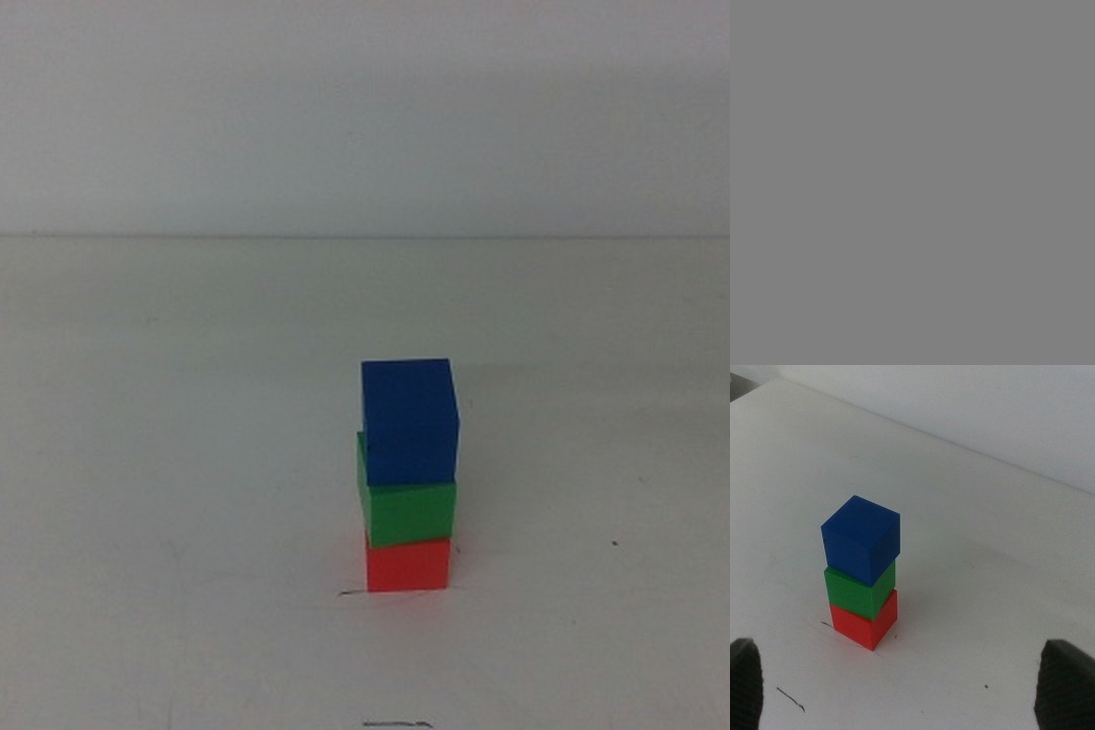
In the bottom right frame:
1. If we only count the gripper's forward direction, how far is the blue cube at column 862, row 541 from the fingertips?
Approx. 10.0 in
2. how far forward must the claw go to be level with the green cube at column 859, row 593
Approx. 11.0 in
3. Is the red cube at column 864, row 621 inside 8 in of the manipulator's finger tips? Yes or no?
No
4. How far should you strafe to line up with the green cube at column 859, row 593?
1.0 in to the left
